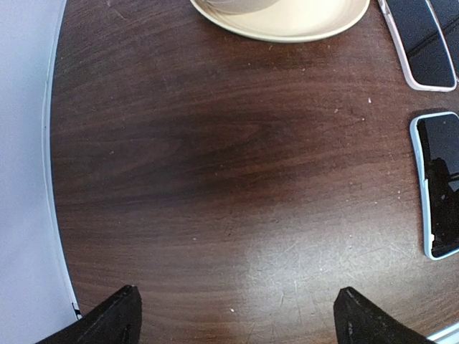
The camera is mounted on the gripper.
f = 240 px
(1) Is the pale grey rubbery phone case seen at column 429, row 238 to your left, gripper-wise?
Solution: No.
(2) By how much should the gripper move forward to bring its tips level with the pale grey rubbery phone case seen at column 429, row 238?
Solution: 84mm.
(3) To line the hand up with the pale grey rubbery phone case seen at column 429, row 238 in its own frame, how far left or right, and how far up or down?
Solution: 194mm to the right; 44mm down.
